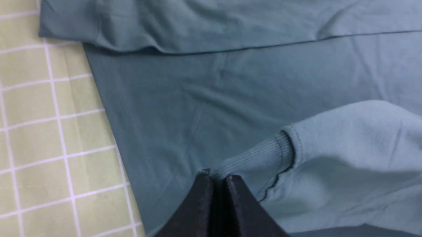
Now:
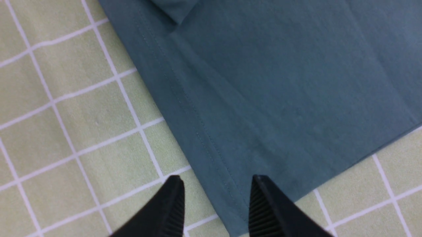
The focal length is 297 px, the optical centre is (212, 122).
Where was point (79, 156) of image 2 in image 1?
out of view
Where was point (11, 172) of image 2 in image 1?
out of view
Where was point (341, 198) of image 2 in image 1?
out of view
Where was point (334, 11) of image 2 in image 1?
out of view
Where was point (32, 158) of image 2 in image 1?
out of view
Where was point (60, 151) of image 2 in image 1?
out of view
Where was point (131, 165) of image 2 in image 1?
out of view
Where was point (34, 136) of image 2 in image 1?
out of view
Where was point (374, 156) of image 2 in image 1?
out of view
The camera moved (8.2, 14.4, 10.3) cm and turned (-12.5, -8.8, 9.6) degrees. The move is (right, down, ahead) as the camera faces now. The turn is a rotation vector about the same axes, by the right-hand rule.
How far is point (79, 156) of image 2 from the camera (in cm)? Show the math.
In image 1: out of view, so can't triangulate
Depth ≈ 20.5 cm
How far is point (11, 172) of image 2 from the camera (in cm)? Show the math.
In image 1: out of view, so can't triangulate
Depth ≈ 20.6 cm
